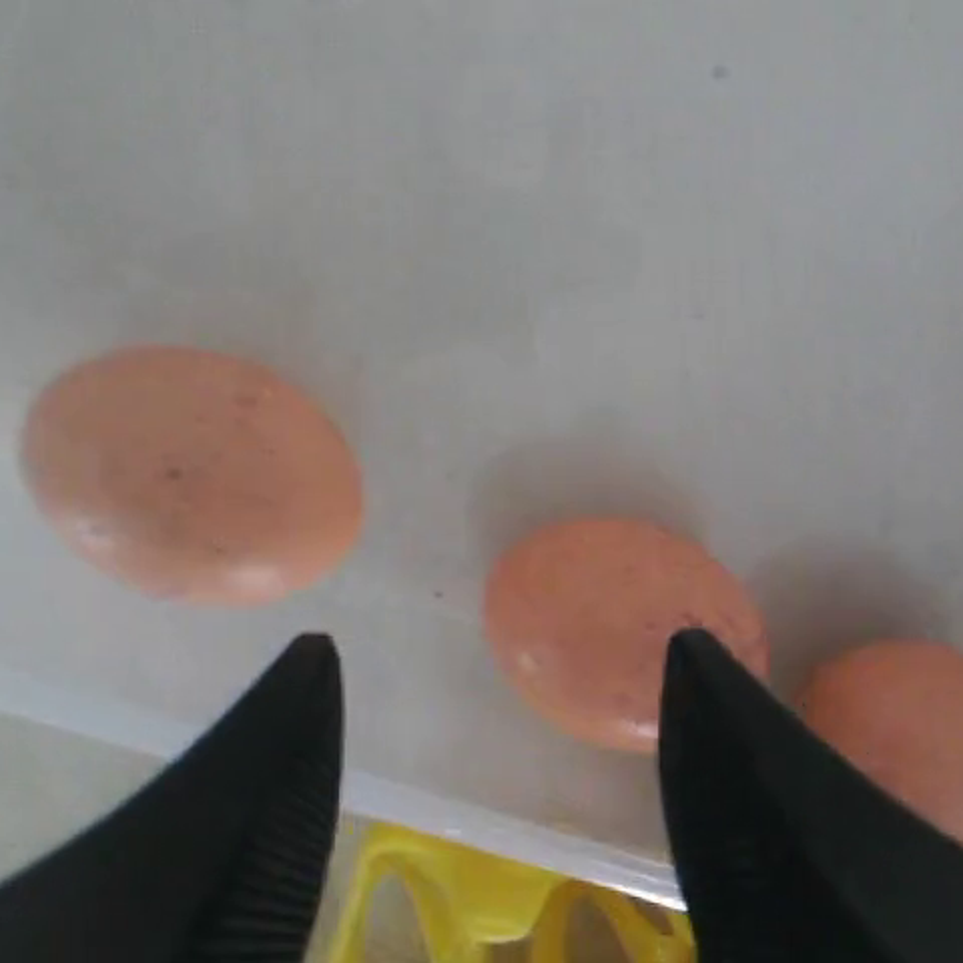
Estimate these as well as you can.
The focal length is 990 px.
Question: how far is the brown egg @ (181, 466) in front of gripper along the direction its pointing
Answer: Approximately 4.3 centimetres.

